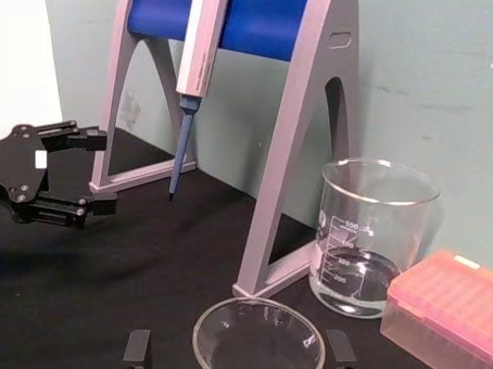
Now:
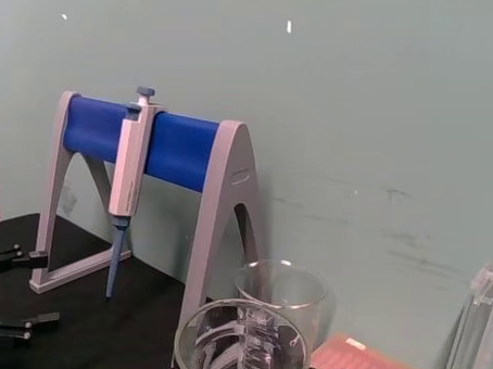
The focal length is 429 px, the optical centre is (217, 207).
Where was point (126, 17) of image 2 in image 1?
out of view
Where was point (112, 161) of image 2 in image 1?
[181, 38]
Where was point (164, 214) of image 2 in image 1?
[235, 118]
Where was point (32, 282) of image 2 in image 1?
[91, 184]
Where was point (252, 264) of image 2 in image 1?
[341, 162]
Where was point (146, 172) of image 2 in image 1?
[221, 44]
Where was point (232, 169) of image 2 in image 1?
[332, 27]
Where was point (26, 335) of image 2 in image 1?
[79, 212]
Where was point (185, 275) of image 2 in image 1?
[256, 185]
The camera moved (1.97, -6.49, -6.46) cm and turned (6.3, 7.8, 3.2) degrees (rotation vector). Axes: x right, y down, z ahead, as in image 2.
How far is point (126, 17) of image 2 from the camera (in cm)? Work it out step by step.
Match in image 1: out of view, so can't triangulate
Estimated depth ≈ 58.4 cm
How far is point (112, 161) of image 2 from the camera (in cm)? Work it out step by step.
Match in image 1: (181, 38)
Lens distortion: small
Without the rotation = (181, 38) rotated by (-6.3, -7.8, -3.2) degrees = (115, 91)
Parallax in y = 91 - 161 = -70 px
Pixels from centre = 91 - 207 = -116 px
Depth = (focal length × move down - pixels from centre × move ahead) / parallax = (429 × (-6.49) - (-116) × (-6.46)) / (-70) = (-2784.21 - 749.36) / (-70) = -3533.57 / (-70) = 50.5 cm
